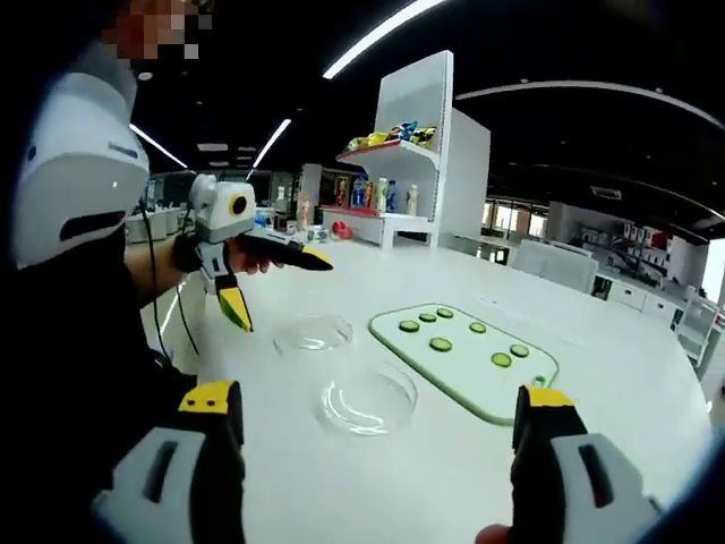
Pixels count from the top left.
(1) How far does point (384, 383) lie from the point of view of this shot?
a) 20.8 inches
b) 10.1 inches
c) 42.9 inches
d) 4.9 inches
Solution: b
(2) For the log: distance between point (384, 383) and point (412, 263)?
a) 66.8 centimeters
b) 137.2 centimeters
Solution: a
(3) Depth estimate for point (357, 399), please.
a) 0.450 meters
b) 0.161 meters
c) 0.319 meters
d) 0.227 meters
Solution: d
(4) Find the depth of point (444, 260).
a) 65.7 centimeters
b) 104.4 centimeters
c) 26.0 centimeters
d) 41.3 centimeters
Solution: b
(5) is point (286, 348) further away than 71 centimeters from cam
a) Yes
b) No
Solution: b
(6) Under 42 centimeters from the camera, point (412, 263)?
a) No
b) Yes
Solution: a
